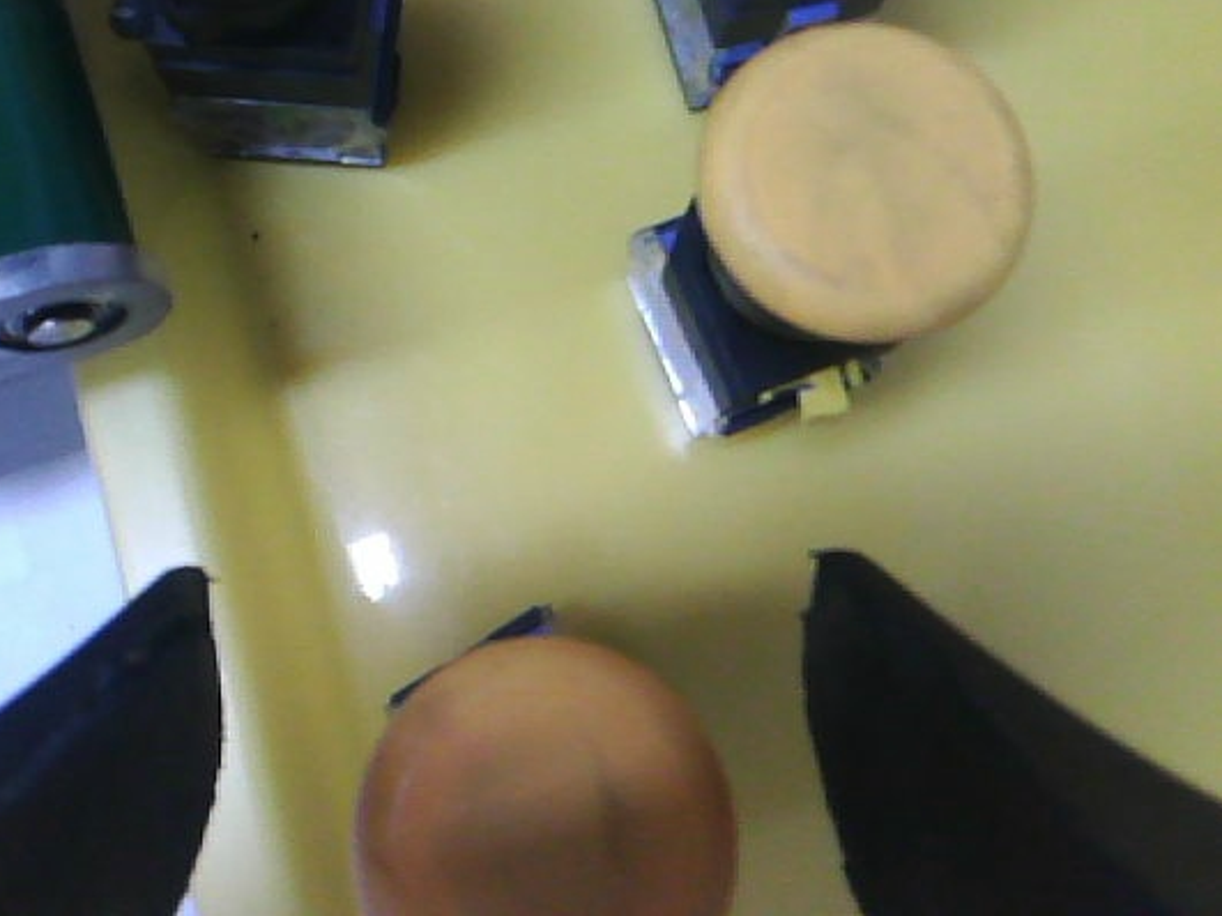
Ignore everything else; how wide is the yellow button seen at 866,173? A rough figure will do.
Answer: 37 millimetres
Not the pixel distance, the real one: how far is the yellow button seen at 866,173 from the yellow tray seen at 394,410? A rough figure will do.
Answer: 97 millimetres
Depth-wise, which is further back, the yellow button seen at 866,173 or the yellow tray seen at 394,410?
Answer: the yellow tray
